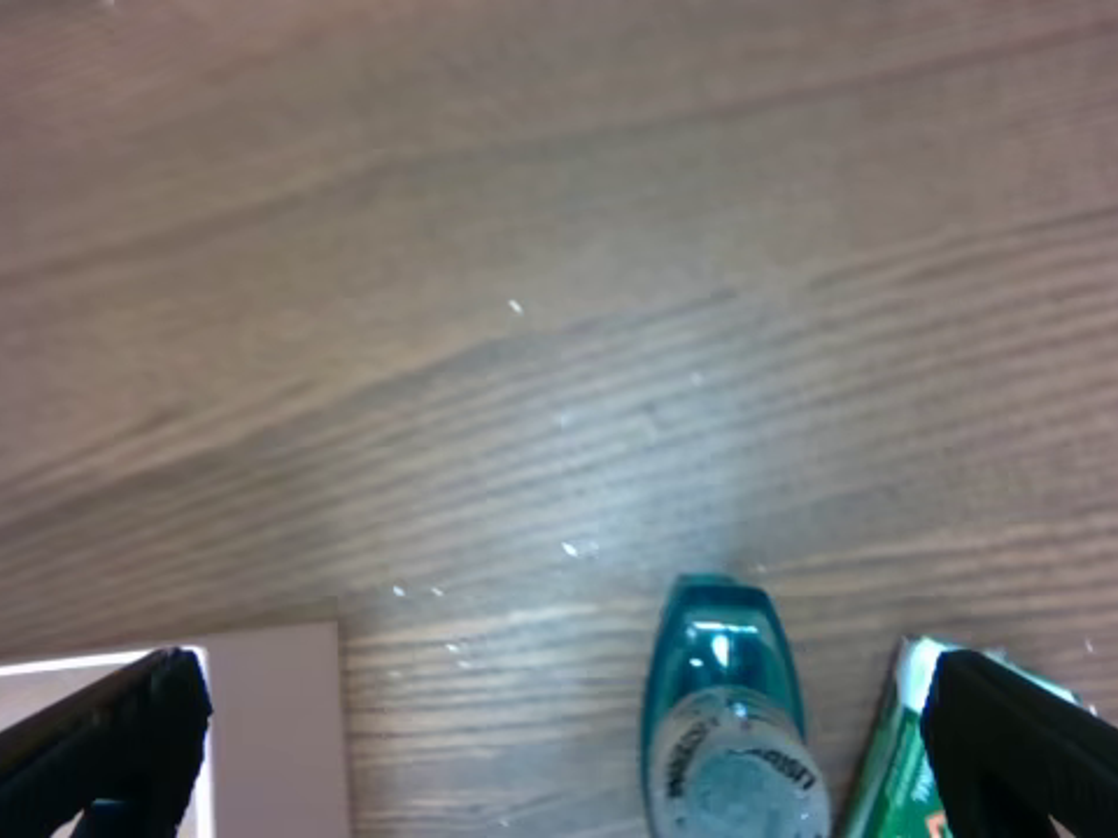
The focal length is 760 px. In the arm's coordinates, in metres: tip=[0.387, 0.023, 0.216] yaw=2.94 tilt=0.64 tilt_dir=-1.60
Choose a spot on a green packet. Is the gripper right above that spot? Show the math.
Green packet: at (879, 801)
Going straight down, the gripper lands at: (625, 605)
Error right in the picture ≈ 0.091 m
Error up in the picture ≈ -0.067 m
Picture right, in the arm's axes = (cos(yaw), sin(yaw)) = (cos(2.94), sin(2.94)) = (-0.980, 0.200)
Picture up, in the arm's axes = (-sin(yaw), cos(yaw)) = (-0.200, -0.980)
Move = error right × picture right + error up × picture up = 0.091 × (-0.980, 0.200) + (-0.067) × (-0.200, -0.980) = (-0.076, 0.084) m
Target = tip + move = (0.387, 0.023) + (-0.076, 0.084) = (0.311, 0.107) m
Distance to move = √((-0.076)² + 0.084²) = 0.113 m
Lined up (within 0.02 m)? 0.113 ≥ 0.02, so no
